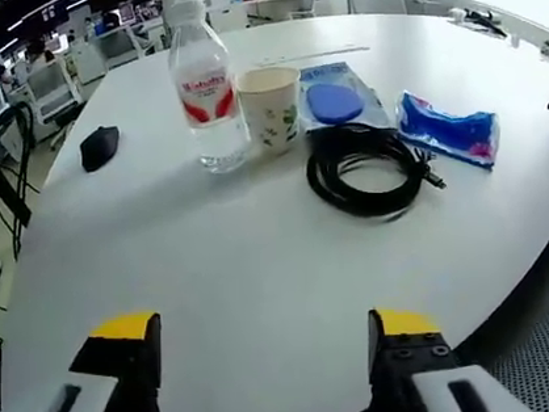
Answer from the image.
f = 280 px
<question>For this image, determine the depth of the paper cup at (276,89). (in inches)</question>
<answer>In camera coordinates, the paper cup at (276,89) has a depth of 9.6 in.</answer>
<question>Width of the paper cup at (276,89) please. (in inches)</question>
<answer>The breadth of the paper cup at (276,89) is about 2.1 in.</answer>
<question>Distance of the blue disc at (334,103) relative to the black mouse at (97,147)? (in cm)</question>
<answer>A string stretched from the black mouse at (97,147) to the blue disc at (334,103) would measure 34.0 cm.</answer>
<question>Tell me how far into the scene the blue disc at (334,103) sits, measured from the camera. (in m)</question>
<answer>The blue disc at (334,103) lies at roughly 0.354 m from the camera.</answer>
